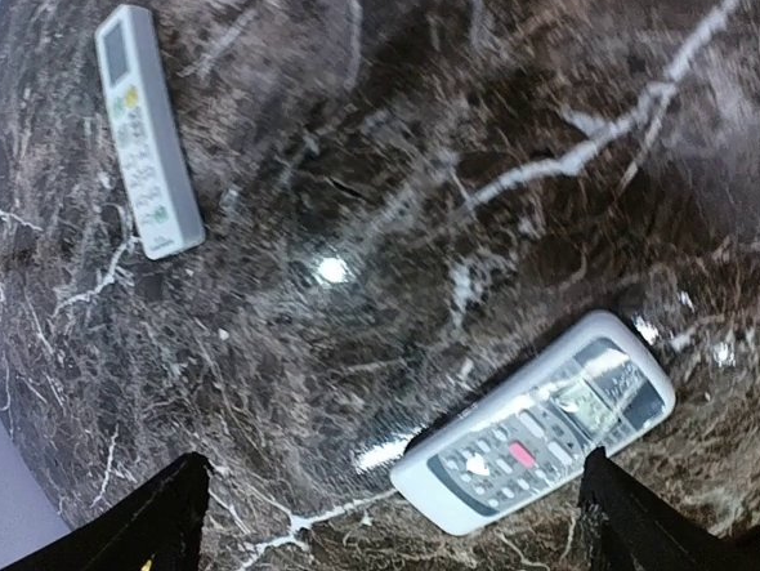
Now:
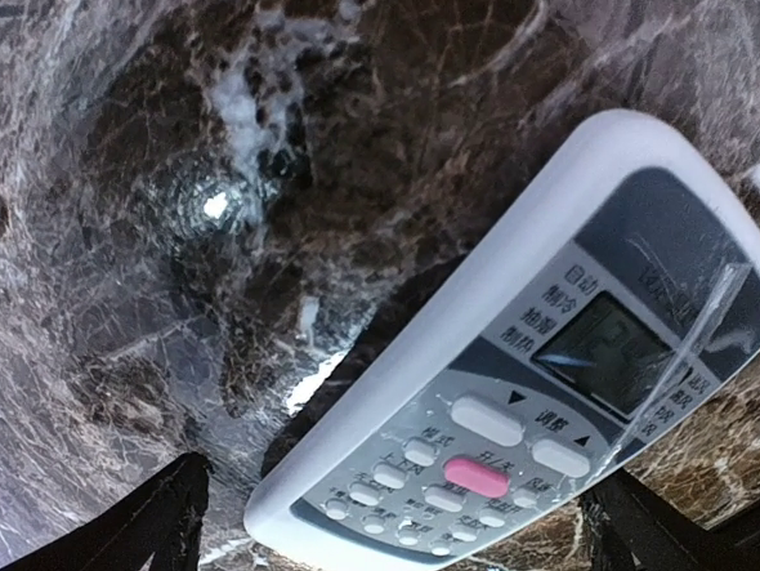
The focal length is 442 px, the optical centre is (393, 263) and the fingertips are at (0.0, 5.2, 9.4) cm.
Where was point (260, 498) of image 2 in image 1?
[410, 455]
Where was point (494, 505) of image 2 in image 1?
[526, 476]
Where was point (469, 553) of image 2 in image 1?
[507, 511]
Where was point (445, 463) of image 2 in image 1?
[509, 443]
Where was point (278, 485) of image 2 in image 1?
[427, 446]
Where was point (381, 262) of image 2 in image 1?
[504, 352]
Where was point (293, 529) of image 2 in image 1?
[422, 475]
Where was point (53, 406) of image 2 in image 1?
[281, 388]
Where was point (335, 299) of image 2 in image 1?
[480, 363]
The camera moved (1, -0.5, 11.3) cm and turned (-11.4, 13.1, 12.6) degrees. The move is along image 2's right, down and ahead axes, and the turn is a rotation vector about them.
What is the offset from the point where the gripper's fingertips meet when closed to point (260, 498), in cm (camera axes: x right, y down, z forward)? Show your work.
Match in image 1: (410, 455)
Lens distortion: large, but it mostly cancels out here
With the camera's turn undone = (410, 455) rotated by (11.4, -13.1, -12.6) degrees = (341, 362)
Disparity in y = 362 − 498 = -136 px
Pixels from centre = 362 − 263 = 99 px
Depth = (focal length × move down − pixels from centre × move ahead) / disparity = (442 × (-0.5) − 99 × 11.3) / (-136) = (-221 − 1118.7) / (-136) = -1339.7 / (-136) = 9.9 cm
Right of the camera ≈ -3.4 cm
Down from the camera ≈ 6.0 cm
From the fingertips = (right, down, depth) − fingertips = (-3.4, 6.0, 9.9) − (0.0, 5.2, 9.4) = (-3.4, 0.8, 0.5) cm
Between the fingers? maybe
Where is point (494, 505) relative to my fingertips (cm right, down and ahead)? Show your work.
Match in image 1: (526, 476)
Lens distortion: large, but it mostly cancels out here
With the camera's turn undone = (526, 476) rotated by (11.4, -13.1, -12.6) degrees = (446, 350)
Disparity in y = 350 − 505 = -155 px
Pixels from centre = 350 − 263 = 87 px
Depth = (focal length × move down − pixels from centre × move ahead) / disparity = (442 × (-0.5) − 87 × 11.3) / (-155) = (-221 − 983.1) / (-155) = -1204.1 / (-155) = 7.8 cm
Right of the camera ≈ 2.0 cm
Down from the camera ≈ 4.8 cm
From the fingertips = (right, down, depth) − fingertips = (2.0, 4.8, 7.8) − (0.0, 5.2, 9.4) = (2.0, -0.4, -1.6) cm
Between the fingers? maybe
